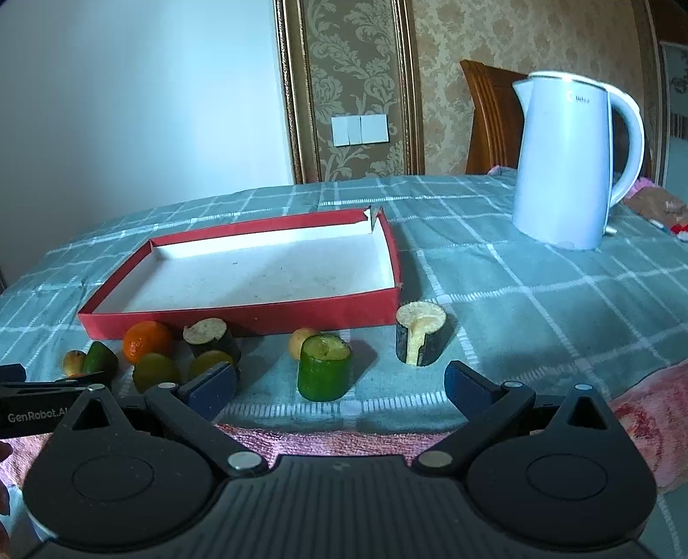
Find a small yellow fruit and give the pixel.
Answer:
(301, 341)

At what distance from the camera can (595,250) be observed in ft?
1.14

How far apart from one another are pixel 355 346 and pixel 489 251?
21.9cm

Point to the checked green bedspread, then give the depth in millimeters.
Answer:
[517, 302], 270 millimeters

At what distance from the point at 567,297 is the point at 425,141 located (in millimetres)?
926

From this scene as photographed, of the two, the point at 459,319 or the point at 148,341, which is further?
the point at 459,319

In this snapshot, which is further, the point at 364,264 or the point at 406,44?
the point at 406,44

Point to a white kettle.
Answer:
(569,163)

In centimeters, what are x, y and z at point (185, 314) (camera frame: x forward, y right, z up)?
(23.9, -12.8, -2.8)

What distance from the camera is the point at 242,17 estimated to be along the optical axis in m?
0.71

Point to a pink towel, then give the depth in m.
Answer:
(344,441), 0.156 m

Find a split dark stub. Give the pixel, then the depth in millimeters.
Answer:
[420, 337], 206 millimeters

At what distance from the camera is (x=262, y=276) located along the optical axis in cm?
34.7

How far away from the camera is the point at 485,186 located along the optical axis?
0.62 metres

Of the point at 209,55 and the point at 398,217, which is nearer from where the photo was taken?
the point at 398,217

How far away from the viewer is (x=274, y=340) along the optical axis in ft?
0.84

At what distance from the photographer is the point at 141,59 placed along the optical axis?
0.68m

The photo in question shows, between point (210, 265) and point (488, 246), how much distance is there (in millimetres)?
342

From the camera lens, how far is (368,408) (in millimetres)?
192

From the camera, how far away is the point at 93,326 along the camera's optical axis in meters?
0.25

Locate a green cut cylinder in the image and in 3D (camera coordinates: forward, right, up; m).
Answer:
(325, 367), at (0.190, -0.011, -0.053)

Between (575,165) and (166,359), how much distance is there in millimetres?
482

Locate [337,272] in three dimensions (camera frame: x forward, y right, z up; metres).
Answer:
(0.339, -0.006, 0.007)
